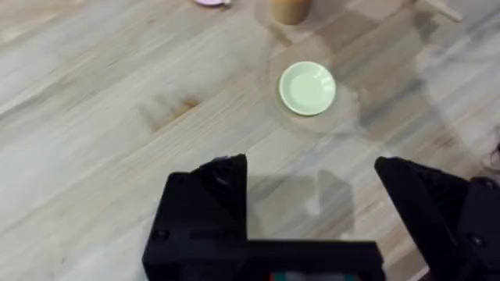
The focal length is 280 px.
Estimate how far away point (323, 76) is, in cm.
40.7
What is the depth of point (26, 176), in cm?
37.2
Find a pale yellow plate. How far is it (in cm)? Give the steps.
Position in the image: (308, 86)
Endpoints: (279, 88), (335, 88)
Apparent size = 335 - 279 = 56 px
Physical size ~ 8.0 cm
Distance = focal length * physical size / apparent size = 280 * 8.0 / 56 = 40.0 cm
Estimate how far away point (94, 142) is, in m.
0.38
